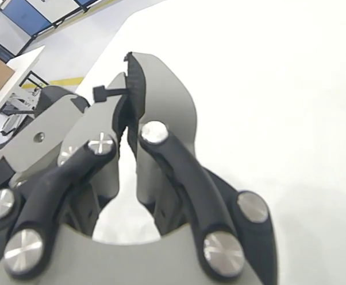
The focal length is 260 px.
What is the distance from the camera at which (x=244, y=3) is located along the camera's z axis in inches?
14.83

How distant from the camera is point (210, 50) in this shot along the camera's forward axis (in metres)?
0.37

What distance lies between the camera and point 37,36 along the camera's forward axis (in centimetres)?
438.2

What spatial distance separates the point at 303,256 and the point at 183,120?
166mm

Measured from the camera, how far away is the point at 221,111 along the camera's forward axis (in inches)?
12.35

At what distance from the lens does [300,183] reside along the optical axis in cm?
23.6

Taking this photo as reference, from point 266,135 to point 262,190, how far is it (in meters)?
0.05

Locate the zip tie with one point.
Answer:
[106,92]

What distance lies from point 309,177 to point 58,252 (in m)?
0.21

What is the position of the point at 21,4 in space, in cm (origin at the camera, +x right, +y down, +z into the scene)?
(-262.6, -232.8, 372.4)

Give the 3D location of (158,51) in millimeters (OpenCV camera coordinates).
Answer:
(-28, -175, 465)

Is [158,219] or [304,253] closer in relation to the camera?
[158,219]

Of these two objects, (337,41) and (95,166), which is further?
(337,41)

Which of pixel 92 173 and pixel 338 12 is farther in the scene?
pixel 338 12

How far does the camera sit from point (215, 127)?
1.013 feet

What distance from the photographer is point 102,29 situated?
2.67m

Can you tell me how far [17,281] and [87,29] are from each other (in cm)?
351.2

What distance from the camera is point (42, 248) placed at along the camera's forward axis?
64mm
